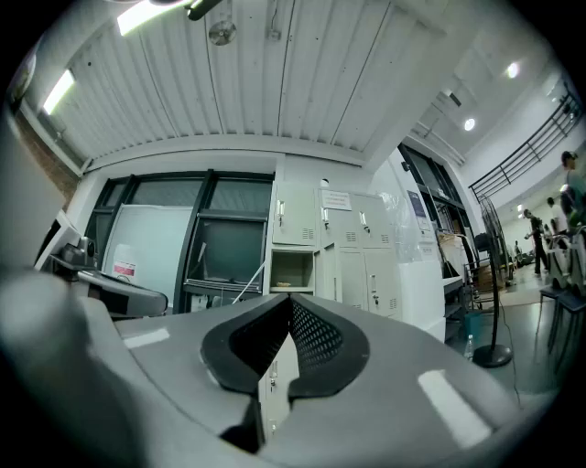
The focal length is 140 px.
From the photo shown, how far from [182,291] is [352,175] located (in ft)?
8.026

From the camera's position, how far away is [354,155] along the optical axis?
170.5 cm

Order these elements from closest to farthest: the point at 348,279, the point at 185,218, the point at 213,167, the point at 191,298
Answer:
the point at 348,279, the point at 191,298, the point at 185,218, the point at 213,167

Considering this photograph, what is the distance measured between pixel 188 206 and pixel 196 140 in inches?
35.85

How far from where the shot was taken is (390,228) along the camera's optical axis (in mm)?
1004

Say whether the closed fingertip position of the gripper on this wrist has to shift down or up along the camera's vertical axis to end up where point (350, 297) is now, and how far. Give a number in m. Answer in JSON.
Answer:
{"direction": "down", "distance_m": 0.327}

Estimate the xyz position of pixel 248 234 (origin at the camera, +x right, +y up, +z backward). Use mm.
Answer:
(-504, -42, -1546)

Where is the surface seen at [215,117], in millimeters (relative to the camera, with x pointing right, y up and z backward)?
(-936, 1385, -1273)

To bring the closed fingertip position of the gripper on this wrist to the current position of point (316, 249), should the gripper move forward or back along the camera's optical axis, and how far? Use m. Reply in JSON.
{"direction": "forward", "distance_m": 0.678}

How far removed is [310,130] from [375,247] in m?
1.564

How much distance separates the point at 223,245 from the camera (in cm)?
148.4

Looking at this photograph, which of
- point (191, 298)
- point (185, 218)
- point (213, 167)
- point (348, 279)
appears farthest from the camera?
point (213, 167)

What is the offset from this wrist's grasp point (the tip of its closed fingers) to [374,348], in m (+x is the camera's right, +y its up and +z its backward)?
(0.041, 0.005, 0.065)

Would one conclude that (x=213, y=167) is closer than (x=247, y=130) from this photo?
No

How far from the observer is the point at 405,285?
0.772 m

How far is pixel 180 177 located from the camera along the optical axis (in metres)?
1.707

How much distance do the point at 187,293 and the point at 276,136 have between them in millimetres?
2180

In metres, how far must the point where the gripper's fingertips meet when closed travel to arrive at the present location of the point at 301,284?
1.072

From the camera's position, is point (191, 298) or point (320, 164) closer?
point (191, 298)

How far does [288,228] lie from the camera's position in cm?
79.8

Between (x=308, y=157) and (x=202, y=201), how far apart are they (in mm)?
1473

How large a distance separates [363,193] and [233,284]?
1.478m

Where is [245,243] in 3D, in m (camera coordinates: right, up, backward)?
(-0.525, -0.145, -1.510)

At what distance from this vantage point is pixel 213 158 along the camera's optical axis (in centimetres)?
155.5

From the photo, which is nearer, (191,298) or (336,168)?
(191,298)

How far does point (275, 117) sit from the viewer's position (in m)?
1.356

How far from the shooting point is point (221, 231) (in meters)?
1.526
